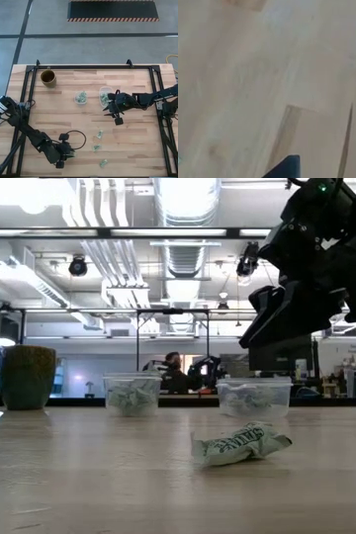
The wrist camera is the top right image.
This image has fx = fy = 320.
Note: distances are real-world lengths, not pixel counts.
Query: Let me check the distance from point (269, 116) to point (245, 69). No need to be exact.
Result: It's about 4 cm.
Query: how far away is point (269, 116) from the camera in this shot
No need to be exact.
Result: It's about 21 cm away.
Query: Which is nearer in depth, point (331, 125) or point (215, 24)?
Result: Pretty sure it's point (331, 125).
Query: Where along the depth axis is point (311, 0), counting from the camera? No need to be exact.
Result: About 28 cm from the camera.
